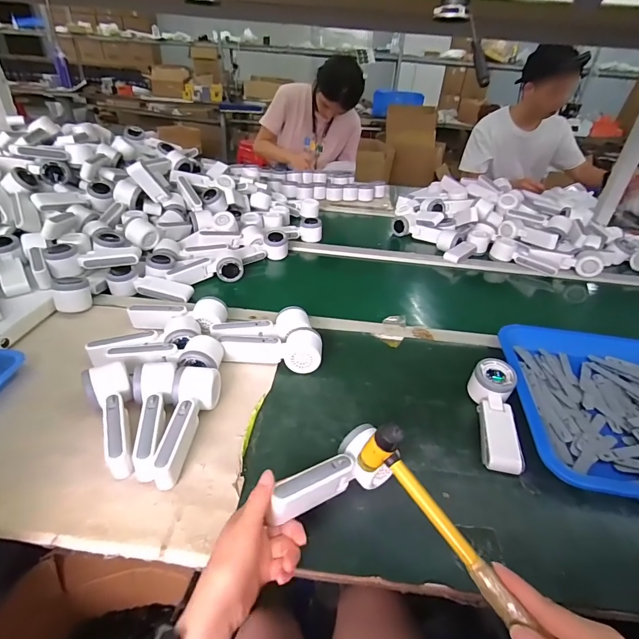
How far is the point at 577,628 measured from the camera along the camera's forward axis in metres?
0.274

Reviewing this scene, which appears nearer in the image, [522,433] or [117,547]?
[117,547]

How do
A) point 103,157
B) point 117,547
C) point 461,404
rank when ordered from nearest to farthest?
point 117,547
point 461,404
point 103,157

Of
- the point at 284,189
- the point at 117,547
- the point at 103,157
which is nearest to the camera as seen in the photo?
the point at 117,547

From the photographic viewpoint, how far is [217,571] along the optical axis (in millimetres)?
322

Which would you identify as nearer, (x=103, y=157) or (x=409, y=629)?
(x=409, y=629)

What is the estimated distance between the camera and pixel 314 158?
178.1 centimetres

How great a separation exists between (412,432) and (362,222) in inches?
46.72

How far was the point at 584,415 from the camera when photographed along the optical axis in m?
0.568

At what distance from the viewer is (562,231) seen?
3.460ft

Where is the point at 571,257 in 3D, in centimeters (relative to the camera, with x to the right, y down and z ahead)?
(64.6, -15.9, 98.3)

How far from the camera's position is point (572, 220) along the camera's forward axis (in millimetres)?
1070

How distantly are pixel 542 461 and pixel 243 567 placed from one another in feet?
1.217

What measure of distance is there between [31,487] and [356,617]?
0.452 meters

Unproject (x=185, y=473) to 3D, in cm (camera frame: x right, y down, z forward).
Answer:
(-16.2, 18.5, 46.3)

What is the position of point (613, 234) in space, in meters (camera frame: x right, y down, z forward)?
(0.889, -0.256, 1.162)

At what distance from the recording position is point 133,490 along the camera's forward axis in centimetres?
44.3

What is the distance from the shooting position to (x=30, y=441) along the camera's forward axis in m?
0.489

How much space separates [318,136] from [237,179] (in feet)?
2.629

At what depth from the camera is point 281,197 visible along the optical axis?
1219 mm

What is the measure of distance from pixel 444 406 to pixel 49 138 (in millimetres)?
1125

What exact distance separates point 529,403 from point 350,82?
1325 millimetres

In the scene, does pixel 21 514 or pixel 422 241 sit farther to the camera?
pixel 422 241
